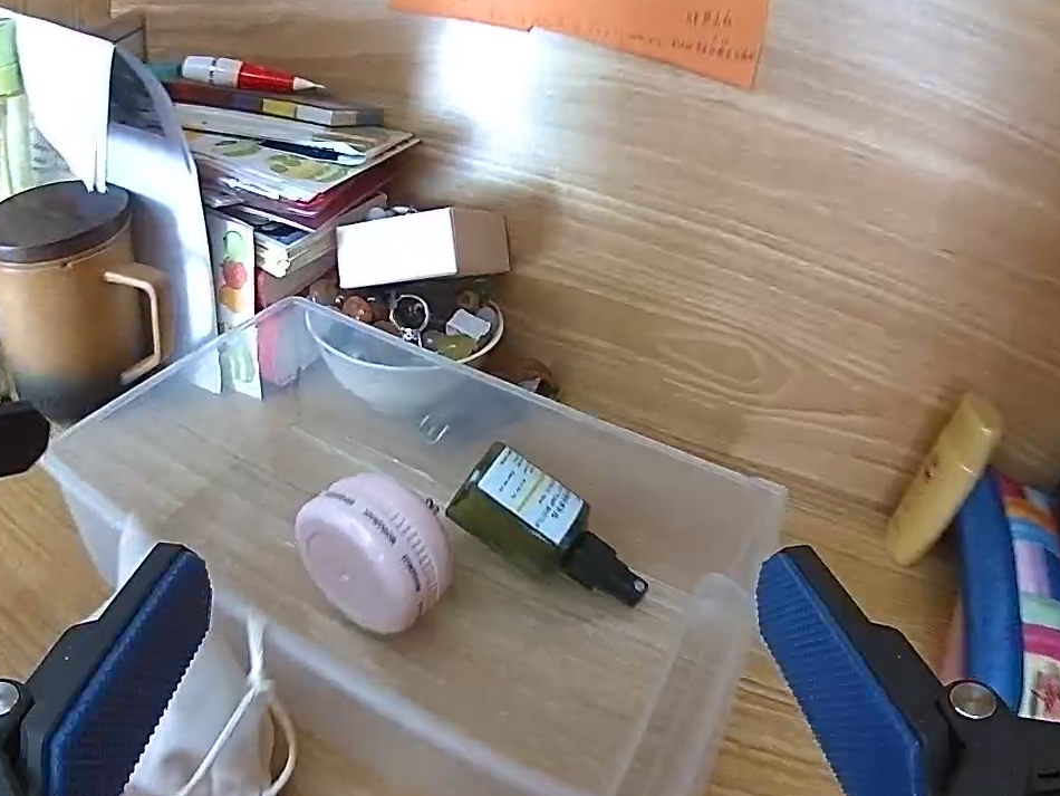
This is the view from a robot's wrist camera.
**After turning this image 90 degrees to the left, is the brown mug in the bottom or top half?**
bottom

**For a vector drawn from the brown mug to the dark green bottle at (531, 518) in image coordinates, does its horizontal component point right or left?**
right

